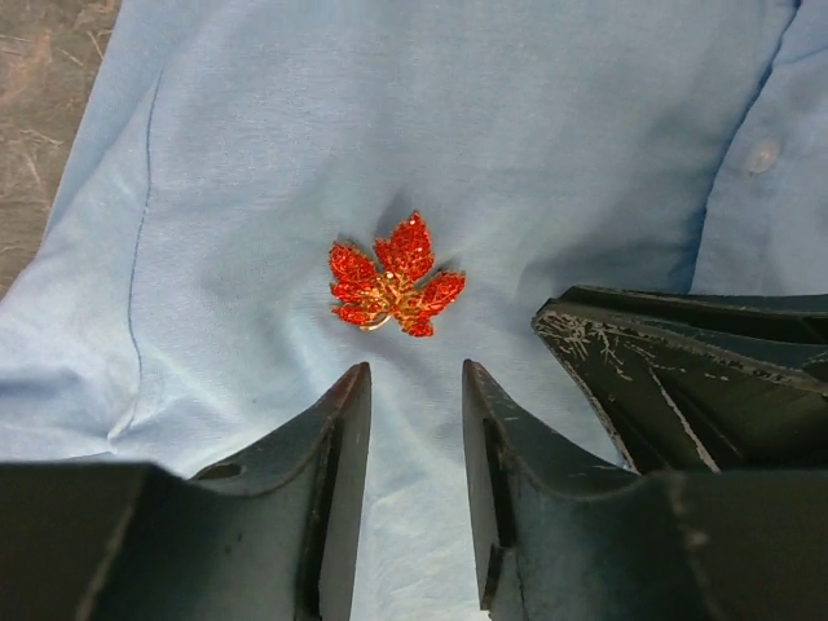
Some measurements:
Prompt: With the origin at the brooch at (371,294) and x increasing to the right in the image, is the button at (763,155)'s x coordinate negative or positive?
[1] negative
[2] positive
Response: 2

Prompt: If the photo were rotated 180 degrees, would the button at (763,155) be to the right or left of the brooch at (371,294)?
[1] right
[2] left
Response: 2

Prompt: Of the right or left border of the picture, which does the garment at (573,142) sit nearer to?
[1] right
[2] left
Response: 1

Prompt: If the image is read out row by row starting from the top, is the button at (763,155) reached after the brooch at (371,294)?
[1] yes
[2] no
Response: 2

